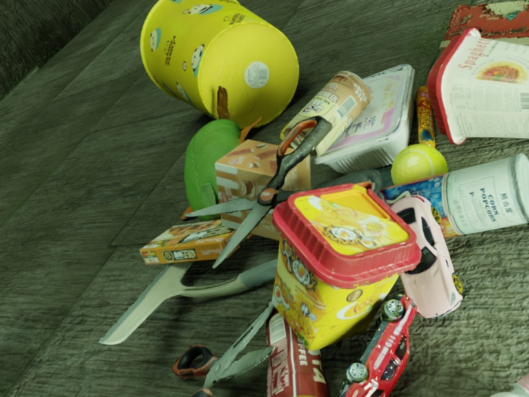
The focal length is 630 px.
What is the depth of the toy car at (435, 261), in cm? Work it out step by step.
Opposite edges: (401, 194), (443, 315)
Real size across the view ≈ 12.4 cm
Size in the image = √((443 - 401)² + (315 - 194)²) = 128 px
Distance from the camera = focal length · real size / size in the image = 630 · 12.4 / 128 = 61.0 cm
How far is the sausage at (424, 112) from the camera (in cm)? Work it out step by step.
Opposite edges: (423, 85), (426, 144)
Real size across the view ≈ 8.0 cm
Size in the image = √((426 - 423)² + (144 - 85)²) = 59 px
Distance from the camera = focal length · real size / size in the image = 630 · 8.0 / 59 = 85.4 cm
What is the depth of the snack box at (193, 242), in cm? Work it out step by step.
Opposite edges: (139, 249), (231, 237)
Real size across the view ≈ 12.4 cm
Size in the image = √((231 - 139)² + (249 - 237)²) = 93 px
Distance from the camera = focal length · real size / size in the image = 630 · 12.4 / 93 = 84.0 cm
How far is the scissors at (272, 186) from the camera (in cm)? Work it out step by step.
Opposite edges: (327, 120), (213, 268)
Real size across the view ≈ 20.6 cm
Size in the image = √((327 - 213)² + (268 - 120)²) = 187 px
Distance from the camera = focal length · real size / size in the image = 630 · 20.6 / 187 = 69.4 cm
